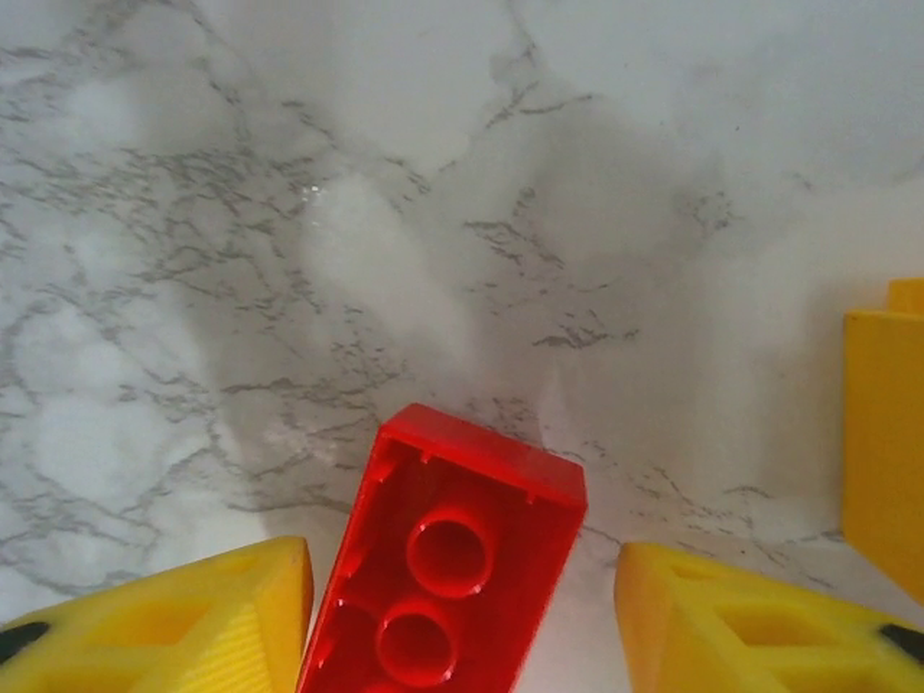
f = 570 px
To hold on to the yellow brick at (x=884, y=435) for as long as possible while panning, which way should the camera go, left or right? right
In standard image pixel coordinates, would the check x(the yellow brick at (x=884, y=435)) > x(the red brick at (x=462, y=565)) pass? yes
